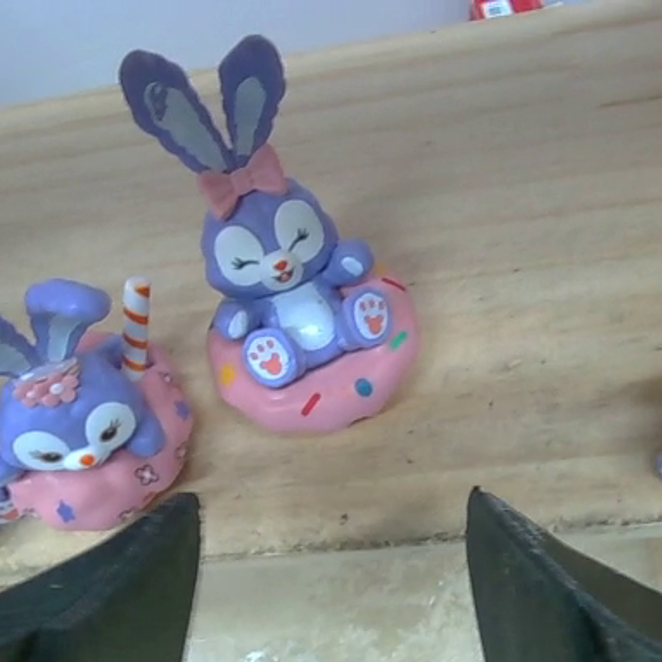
lateral gap to the bunny at 279,260 (cm; count right as positive) ... -1.4
axial distance tip to the bunny at 279,260 (cm) ... 6.2
